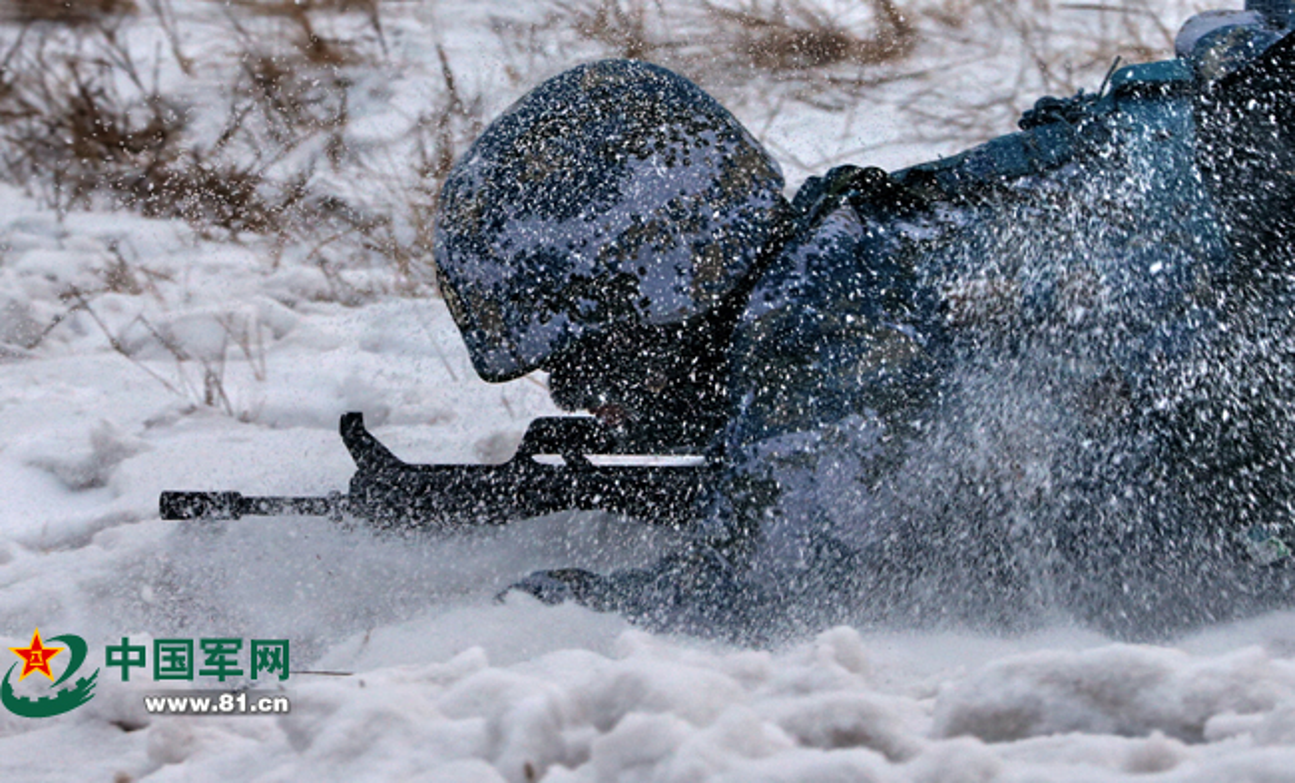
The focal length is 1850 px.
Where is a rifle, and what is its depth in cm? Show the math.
Position in the image: (487, 485)
Edges: (160, 501), (714, 473)
Apparent span = √((714 - 160)² + (501 - 473)²) = 555 px
True span ≈ 44.6 cm
Depth = focal length · true span / apparent span = 1850 · 44.6 / 555 = 148.7 cm
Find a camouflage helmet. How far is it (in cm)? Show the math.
Position in the image: (598, 212)
Edges: (447, 291), (750, 136)
Apparent span = √((750 - 447)² + (291 - 136)²) = 340 px
True span ≈ 25.0 cm
Depth = focal length · true span / apparent span = 1850 · 25.0 / 340 = 136.0 cm
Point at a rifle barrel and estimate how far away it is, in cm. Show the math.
Position in the image: (240, 507)
Edges: (158, 505), (341, 505)
Apparent span = 341 - 158 = 183 px
True span ≈ 14.6 cm
Depth = focal length · true span / apparent span = 1850 · 14.6 / 183 = 147.6 cm
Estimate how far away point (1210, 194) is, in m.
1.370
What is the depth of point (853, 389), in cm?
130.2
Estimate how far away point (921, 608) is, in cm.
135.3
